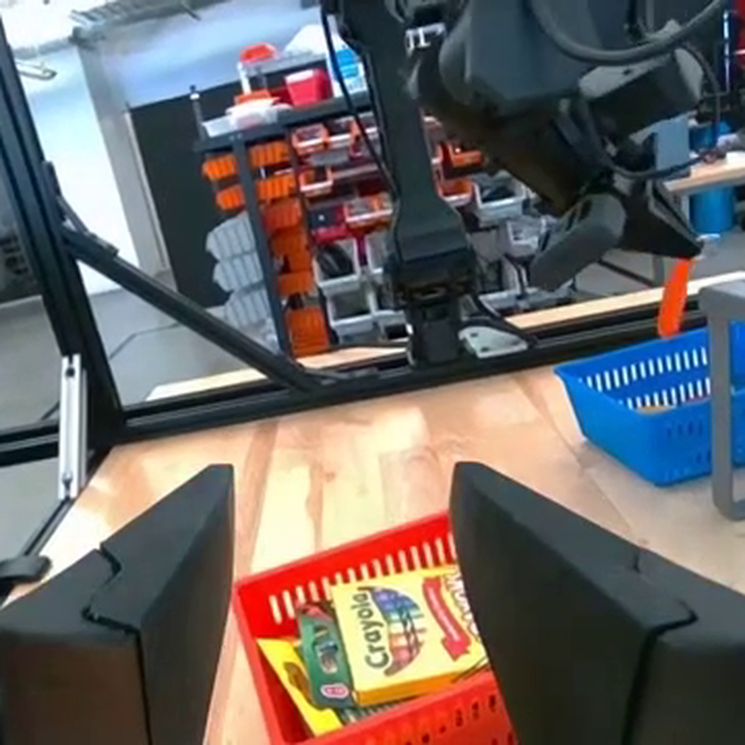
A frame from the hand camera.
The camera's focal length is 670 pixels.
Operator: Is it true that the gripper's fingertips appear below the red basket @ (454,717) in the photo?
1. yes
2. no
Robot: 2.
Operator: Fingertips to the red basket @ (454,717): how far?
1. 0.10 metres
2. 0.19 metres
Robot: 2.
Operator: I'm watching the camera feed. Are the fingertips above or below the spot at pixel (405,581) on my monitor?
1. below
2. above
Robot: 2.
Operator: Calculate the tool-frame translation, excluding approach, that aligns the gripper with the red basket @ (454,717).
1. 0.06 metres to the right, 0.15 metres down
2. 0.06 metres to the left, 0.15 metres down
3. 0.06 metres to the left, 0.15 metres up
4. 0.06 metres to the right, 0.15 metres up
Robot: 1.
